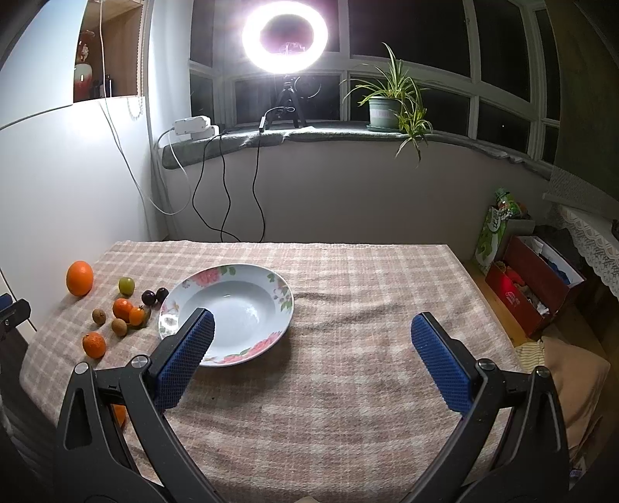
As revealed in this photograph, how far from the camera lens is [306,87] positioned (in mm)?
1182

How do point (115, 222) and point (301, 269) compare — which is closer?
point (301, 269)

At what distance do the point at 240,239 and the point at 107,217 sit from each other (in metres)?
0.439

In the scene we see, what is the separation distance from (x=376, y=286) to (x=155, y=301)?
34.4 cm

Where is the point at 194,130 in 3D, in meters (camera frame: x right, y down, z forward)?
(-0.366, -0.355, 0.618)

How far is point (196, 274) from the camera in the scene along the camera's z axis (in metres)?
0.322

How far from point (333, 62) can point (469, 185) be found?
1.007 meters

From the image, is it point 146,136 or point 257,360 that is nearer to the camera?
point 257,360

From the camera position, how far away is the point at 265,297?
1.012ft

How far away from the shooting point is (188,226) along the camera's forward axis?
74.9 cm

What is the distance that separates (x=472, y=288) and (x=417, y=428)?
9.88 inches

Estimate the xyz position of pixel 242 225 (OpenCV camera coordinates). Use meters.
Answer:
(-0.221, -0.061, 0.740)

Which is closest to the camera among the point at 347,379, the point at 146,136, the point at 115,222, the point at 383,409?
the point at 383,409

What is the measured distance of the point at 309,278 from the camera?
369 millimetres

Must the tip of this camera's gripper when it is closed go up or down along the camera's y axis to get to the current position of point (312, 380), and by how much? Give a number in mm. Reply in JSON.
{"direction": "down", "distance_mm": 103}

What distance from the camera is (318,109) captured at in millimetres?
1255

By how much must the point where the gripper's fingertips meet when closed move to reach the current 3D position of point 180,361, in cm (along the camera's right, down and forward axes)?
(-5.0, 0.7, -5.8)

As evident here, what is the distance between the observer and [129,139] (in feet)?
1.655

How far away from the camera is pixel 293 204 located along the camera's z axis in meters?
0.707

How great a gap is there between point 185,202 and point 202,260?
15.85 inches

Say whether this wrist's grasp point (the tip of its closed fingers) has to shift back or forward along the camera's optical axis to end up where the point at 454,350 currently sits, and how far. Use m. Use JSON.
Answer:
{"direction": "back", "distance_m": 0.059}

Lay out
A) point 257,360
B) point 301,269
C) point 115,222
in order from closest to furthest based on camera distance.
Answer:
point 257,360, point 301,269, point 115,222

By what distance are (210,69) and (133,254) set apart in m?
1.070

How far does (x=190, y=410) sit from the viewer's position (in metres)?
0.174

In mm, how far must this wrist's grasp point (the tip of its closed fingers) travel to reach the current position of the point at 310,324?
171

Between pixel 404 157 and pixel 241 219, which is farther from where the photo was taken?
pixel 241 219

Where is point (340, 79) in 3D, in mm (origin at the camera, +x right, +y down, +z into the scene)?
(170, -957, 1128)
